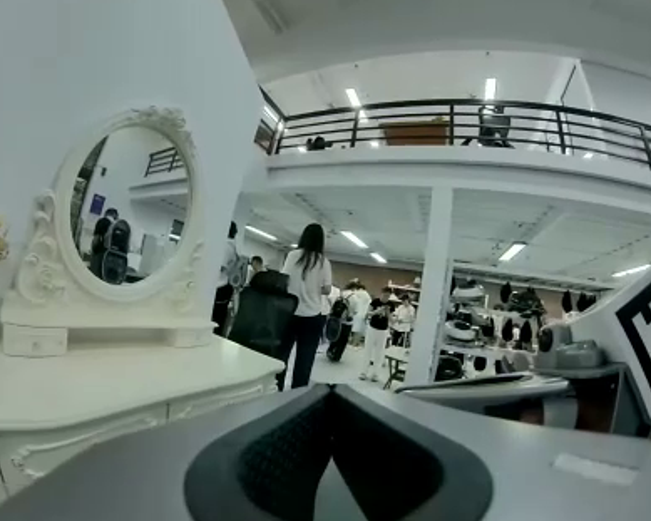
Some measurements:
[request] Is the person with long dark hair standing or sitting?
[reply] They are standing.
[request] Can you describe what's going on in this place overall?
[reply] This is a bright, white two-level indoor space with a railed balcony above and a busy open floor below. Several people are standing around, and shelves full of assorted items line the right side. In the foreground are a dark gripper and an ornate white dressing table with an oval mirror.
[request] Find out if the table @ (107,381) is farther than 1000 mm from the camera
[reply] Nope.
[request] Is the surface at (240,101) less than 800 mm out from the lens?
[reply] Nope.
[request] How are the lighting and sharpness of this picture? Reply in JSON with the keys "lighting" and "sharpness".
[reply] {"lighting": "bright, cool-toned indoor light from ceiling fixtures", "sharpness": "somewhat soft, with little fine detail in the background"}
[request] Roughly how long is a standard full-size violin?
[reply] A full-size violin is about 60 centimetres (around 23 to 24 inches) long.
